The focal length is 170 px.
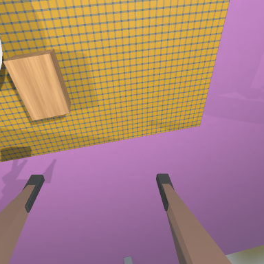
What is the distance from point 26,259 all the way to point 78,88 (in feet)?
8.760

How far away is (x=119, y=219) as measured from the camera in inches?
76.32

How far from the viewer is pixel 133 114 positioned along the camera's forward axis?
303 mm

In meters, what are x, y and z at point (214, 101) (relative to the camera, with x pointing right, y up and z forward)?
(0.619, 0.226, 1.315)

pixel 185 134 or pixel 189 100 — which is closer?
pixel 189 100

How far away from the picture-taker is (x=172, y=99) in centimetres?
30.6

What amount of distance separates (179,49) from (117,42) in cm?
9.6

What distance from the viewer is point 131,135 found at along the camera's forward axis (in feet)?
1.077

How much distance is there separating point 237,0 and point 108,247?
110.81 inches

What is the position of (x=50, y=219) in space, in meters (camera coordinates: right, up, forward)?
(-0.830, -0.892, 1.632)

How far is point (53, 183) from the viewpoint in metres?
1.364

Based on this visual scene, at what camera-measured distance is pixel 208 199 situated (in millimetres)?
2162

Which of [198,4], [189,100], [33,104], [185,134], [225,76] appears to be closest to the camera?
[33,104]

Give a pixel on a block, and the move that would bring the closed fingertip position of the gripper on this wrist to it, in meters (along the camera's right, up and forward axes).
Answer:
[40,84], offset (-0.084, 0.100, 0.044)

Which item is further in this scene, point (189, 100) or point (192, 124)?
point (192, 124)

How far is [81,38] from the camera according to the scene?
21.6 cm

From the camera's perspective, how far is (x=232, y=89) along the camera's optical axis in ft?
4.235

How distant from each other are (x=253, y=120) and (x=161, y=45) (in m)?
1.632
